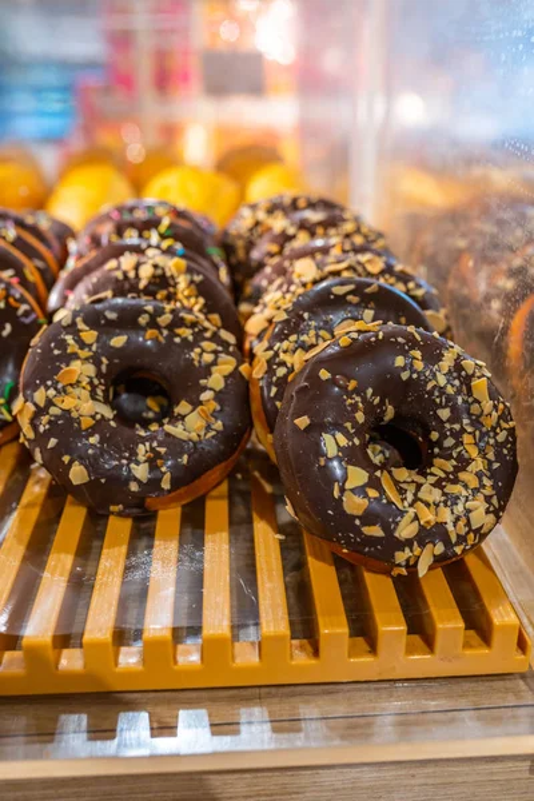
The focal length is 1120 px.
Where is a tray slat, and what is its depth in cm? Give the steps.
Location: (216, 581)
Edges: (216, 487), (219, 669)
Apparent size = sqrt((219 - 216)^2 + (669 - 487)^2) = 182 px
Real size ≈ 6.5 cm
Depth = focal length * real size / apparent size = 1120 * 6.5 / 182 = 40.0 cm
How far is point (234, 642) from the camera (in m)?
0.389
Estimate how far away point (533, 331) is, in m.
0.425
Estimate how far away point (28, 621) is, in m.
0.388
